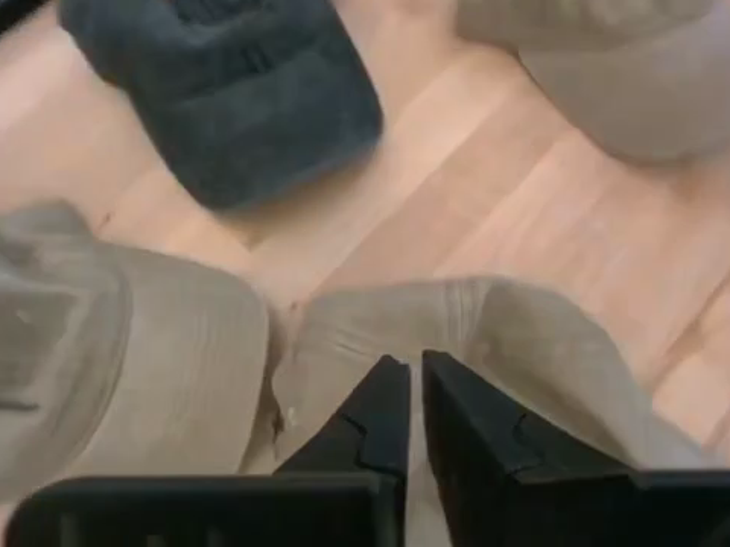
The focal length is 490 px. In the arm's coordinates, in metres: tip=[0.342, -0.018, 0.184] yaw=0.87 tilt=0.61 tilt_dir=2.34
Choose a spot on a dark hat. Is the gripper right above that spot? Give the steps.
Dark hat: at (225, 82)
Going straight down, the gripper lands at: (360, 392)
Gap right in the picture ≈ -0.085 m
Gap up in the picture ≈ 0.182 m
Picture right, in the arm's axes = (cos(yaw), sin(yaw)) = (cos(0.87), sin(0.87)) = (0.645, 0.764)
Picture up, in the arm's axes = (-sin(yaw), cos(yaw)) = (-0.764, 0.645)
Move = gap right × picture right + gap up × picture up = -0.085 × (0.645, 0.764) + 0.182 × (-0.764, 0.645) = (-0.194, 0.052) m
New position = tip + move = (0.342, -0.018) + (-0.194, 0.052) = (0.148, 0.034) m
Length of the move = √((-0.194)² + 0.052²) = 0.201 m
Lined up (within 0.02 m)? 0.201 ≥ 0.02, so no
